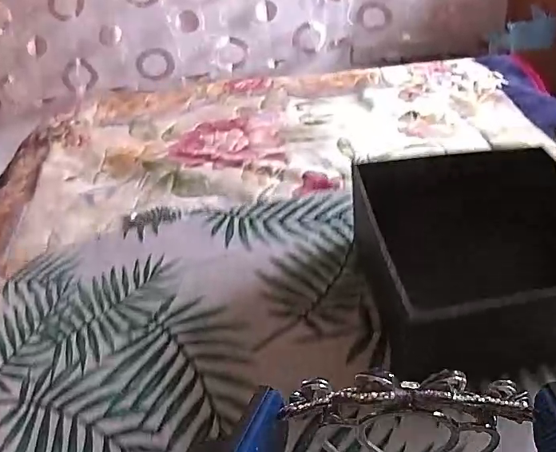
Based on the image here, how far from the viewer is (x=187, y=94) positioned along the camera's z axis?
4.413 feet

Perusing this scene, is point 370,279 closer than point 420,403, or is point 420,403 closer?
point 420,403

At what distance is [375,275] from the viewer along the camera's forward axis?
0.252 m

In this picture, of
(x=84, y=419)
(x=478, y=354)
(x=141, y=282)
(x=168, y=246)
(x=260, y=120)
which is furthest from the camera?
(x=260, y=120)

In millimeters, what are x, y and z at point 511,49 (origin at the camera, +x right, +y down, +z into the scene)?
(833, -686, 1612)

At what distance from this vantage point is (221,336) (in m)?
0.267

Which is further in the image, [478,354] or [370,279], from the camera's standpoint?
[370,279]

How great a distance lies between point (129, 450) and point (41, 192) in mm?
868

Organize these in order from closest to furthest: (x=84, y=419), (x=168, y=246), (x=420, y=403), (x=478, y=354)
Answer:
1. (x=420, y=403)
2. (x=478, y=354)
3. (x=84, y=419)
4. (x=168, y=246)

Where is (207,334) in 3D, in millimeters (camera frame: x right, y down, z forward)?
(-41, 59, 270)

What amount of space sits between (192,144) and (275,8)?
1057mm

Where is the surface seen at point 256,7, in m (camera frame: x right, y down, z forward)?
(-0.133, -0.888, 1.886)

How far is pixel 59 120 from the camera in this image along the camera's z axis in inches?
48.86

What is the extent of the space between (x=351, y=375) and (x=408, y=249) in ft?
0.321

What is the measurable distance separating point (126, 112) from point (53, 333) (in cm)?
108.8

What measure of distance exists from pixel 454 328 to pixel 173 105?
123.7cm

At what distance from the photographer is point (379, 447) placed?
200mm

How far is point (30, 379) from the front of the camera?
0.856 feet

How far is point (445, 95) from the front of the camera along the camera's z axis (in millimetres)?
1210

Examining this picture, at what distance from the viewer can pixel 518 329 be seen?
193 millimetres

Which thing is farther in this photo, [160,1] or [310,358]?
[160,1]

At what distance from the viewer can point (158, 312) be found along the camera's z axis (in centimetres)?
29.0

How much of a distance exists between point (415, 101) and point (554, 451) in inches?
47.41
